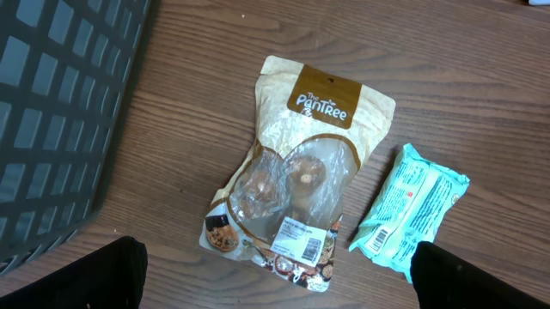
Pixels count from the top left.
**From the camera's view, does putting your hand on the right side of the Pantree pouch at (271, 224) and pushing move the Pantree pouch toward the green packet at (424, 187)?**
no

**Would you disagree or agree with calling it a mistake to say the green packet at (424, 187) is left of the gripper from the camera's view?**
agree

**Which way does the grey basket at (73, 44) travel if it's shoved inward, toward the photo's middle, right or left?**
right

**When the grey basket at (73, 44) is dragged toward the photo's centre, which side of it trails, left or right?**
left

